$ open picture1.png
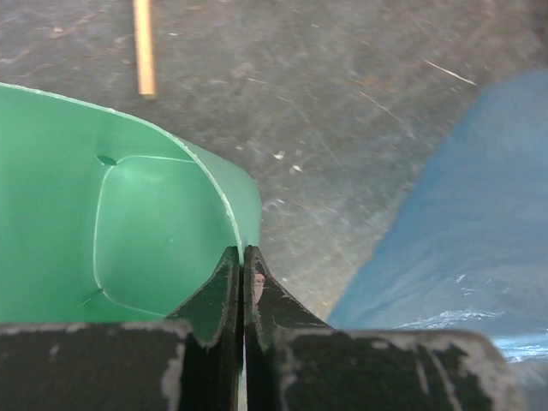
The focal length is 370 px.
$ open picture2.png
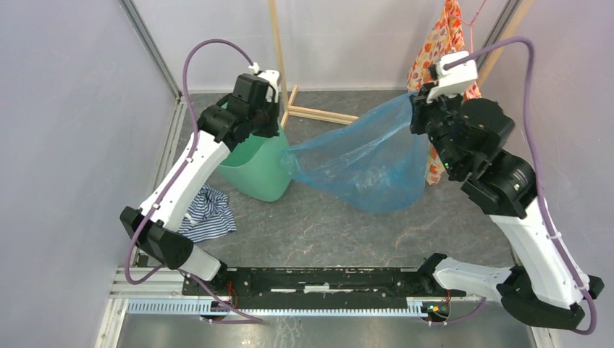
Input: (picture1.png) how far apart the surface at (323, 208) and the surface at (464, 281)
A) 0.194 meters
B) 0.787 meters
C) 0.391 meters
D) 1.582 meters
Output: A
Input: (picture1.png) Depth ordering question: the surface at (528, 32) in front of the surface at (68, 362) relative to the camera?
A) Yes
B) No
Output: B
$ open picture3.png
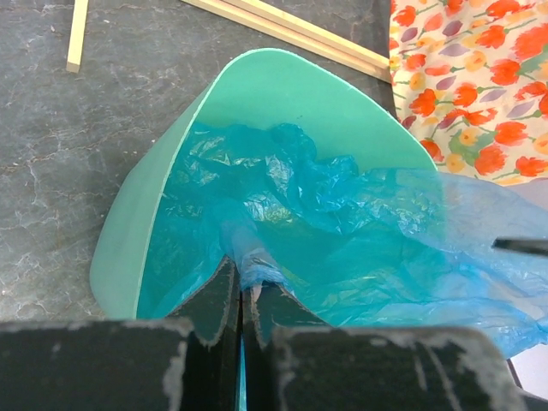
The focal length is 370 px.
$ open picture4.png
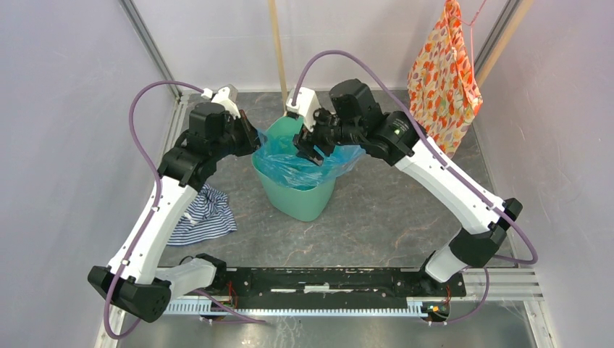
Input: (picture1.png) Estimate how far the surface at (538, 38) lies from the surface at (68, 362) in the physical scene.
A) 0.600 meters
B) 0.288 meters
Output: A
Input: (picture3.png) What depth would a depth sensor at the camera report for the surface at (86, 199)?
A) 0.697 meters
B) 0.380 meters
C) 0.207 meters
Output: B
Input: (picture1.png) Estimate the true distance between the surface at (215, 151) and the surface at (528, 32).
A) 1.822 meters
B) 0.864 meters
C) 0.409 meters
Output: C
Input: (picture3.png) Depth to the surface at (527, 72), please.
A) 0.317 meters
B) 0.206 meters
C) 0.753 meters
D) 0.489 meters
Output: D
